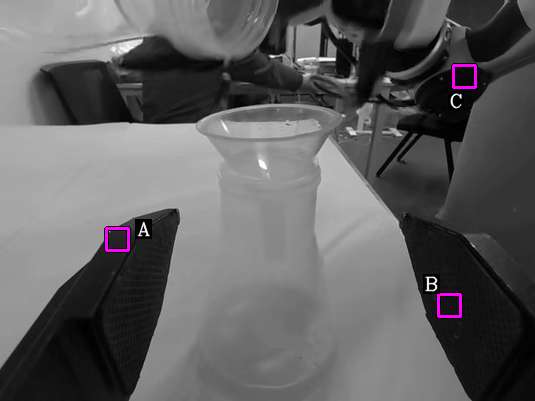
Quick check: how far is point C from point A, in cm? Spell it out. thirty-three centimetres
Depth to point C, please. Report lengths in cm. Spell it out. twenty-nine centimetres
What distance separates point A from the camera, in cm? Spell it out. seven centimetres
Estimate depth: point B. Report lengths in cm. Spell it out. eight centimetres
